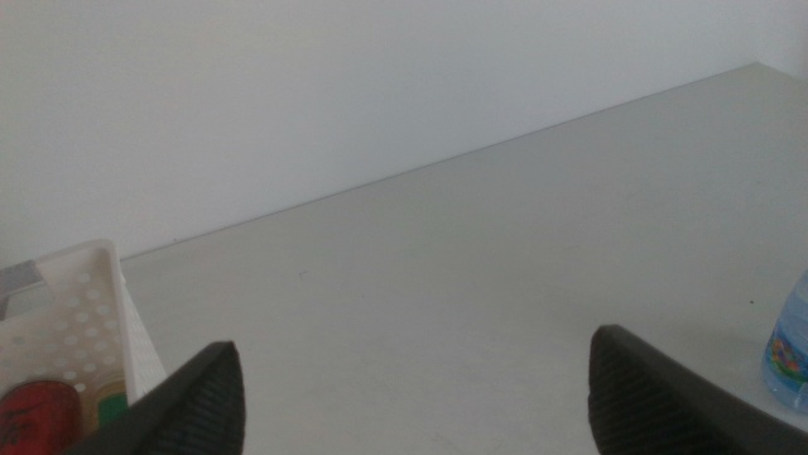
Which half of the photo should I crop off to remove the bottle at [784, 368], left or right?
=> right
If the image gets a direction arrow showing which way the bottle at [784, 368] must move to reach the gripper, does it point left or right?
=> left
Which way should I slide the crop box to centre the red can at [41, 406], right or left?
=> left
